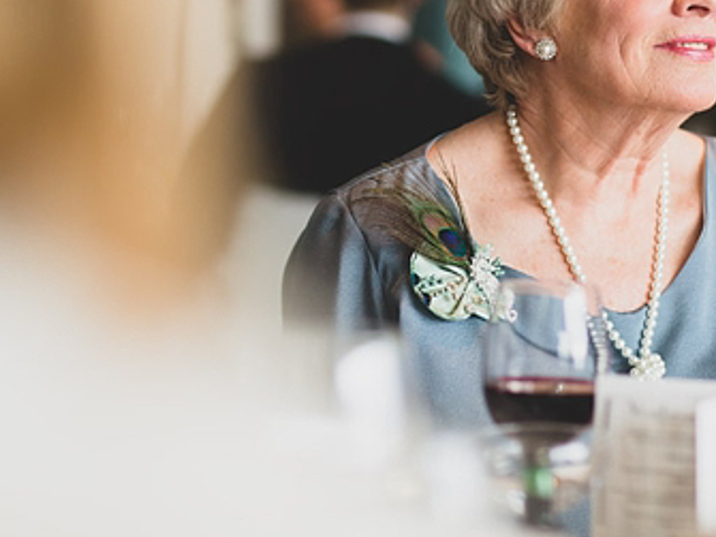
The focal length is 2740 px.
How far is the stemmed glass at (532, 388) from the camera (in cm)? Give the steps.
Opposite edges: (538, 280), (538, 527)
Actual size ≈ 19.9 cm
Apparent size = 527 - 280 = 247 px
Depth = focal length × actual size / apparent size = 2740 × 19.9 / 247 = 220.8 cm
